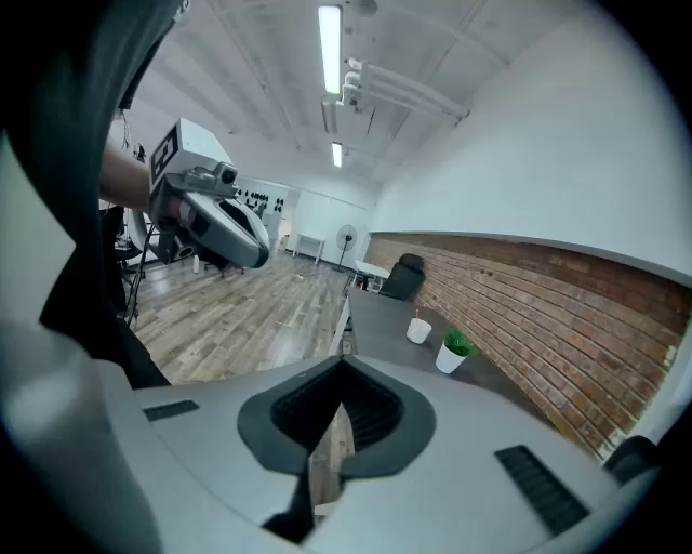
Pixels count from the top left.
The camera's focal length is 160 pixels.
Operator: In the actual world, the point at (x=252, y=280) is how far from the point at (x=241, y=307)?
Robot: 0.85 m
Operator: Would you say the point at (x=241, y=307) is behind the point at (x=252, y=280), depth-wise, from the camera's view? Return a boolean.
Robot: False
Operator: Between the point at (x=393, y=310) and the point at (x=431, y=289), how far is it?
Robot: 0.66 m
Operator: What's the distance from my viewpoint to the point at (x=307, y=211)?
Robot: 4.76 m
